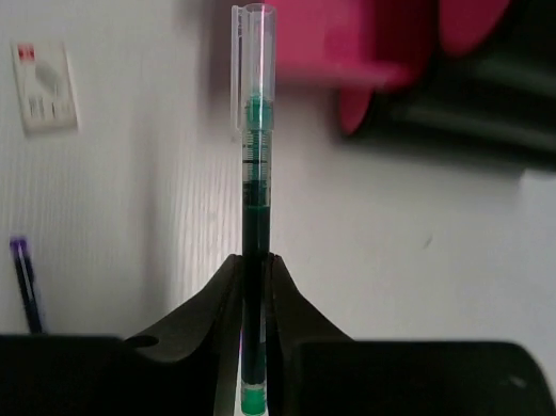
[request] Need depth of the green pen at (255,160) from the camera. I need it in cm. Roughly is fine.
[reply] Roughly 13 centimetres
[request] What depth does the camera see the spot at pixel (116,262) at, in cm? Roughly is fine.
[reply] Roughly 27 centimetres
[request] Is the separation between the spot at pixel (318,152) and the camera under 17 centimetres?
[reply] No
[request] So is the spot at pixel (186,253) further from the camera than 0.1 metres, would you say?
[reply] Yes
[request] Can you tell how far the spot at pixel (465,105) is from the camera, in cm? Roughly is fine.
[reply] Roughly 24 centimetres
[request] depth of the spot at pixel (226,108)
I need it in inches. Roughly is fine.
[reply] Roughly 12 inches
